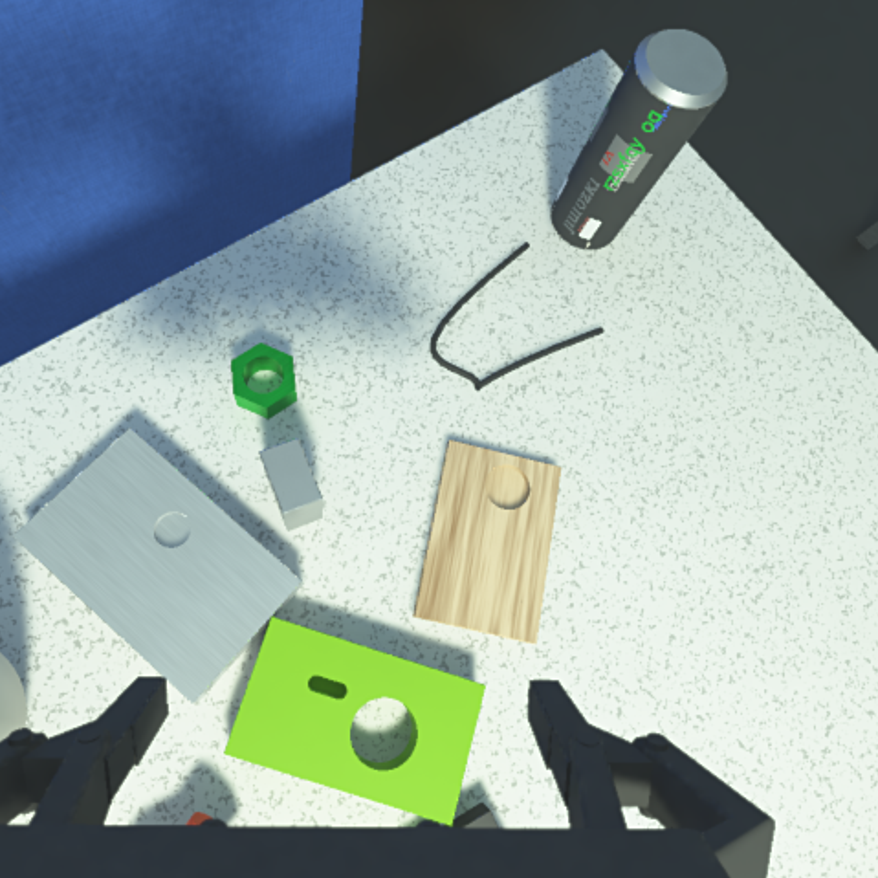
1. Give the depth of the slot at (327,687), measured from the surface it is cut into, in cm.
Around 1.3 centimeters
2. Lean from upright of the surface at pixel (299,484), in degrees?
Around 90°
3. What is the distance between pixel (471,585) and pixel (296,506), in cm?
Around 12.2 centimeters
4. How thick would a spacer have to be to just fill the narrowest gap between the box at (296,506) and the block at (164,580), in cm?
Around 1.7 centimeters
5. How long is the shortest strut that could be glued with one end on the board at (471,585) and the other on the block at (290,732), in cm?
Around 2.5 centimeters
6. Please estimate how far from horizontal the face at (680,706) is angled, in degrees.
Around 0°
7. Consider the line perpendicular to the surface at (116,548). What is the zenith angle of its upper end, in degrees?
Around 0°
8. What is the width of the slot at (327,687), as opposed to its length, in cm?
Around 0.9 centimeters
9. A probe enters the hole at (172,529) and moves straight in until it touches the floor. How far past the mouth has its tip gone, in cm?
Around 0.4 centimeters
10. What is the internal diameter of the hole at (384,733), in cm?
Around 3.7 centimeters
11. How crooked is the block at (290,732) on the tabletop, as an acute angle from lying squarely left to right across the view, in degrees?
Around 16°
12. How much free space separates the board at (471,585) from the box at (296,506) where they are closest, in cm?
Around 6.7 centimeters
